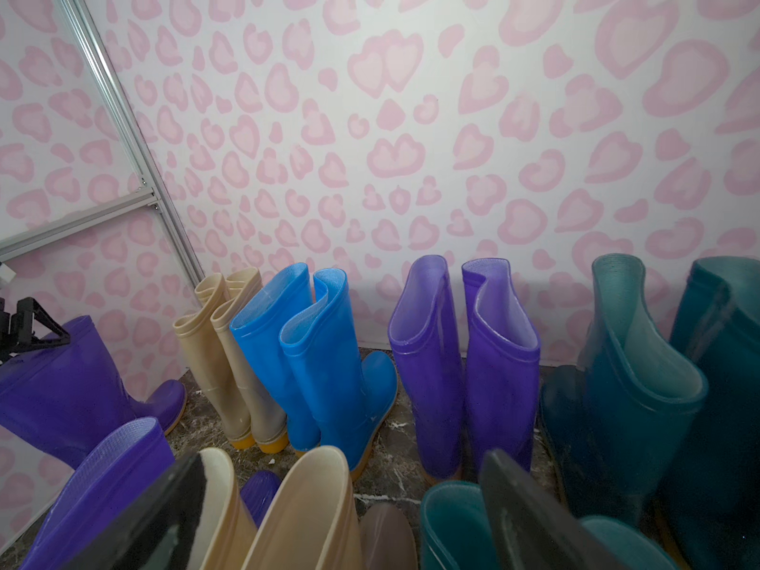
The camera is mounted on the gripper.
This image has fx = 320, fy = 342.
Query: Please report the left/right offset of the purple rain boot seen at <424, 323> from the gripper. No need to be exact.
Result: Looks like 8cm to the right.
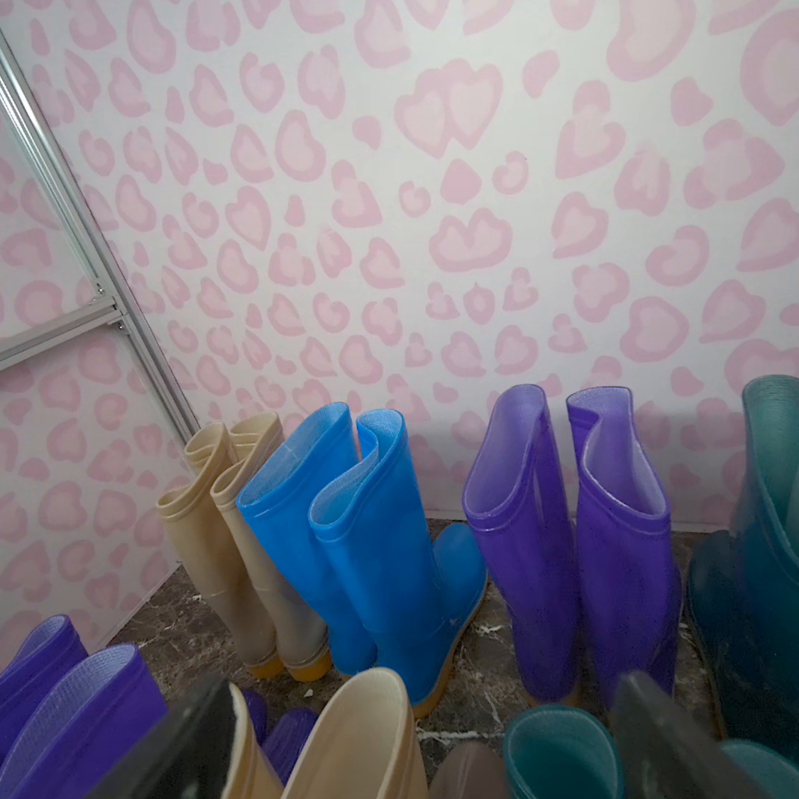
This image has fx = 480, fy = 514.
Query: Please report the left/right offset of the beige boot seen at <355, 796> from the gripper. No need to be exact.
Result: Looks like 3cm to the left.
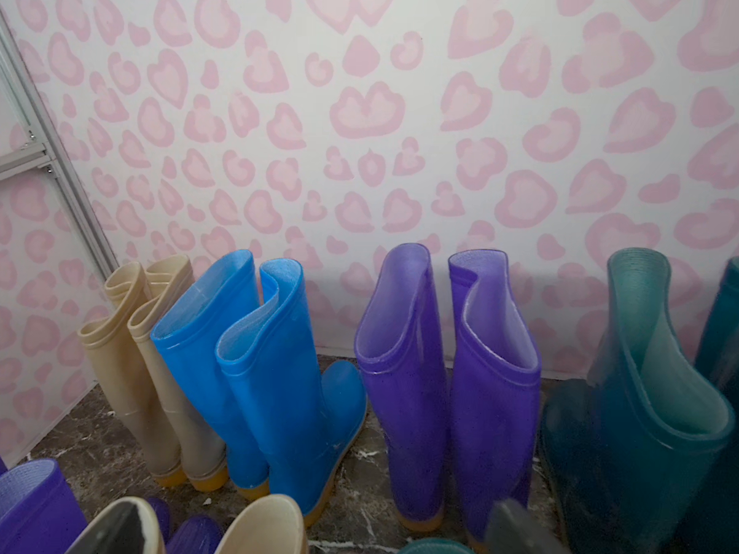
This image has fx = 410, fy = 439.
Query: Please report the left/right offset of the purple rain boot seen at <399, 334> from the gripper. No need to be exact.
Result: Looks like 7cm to the right.
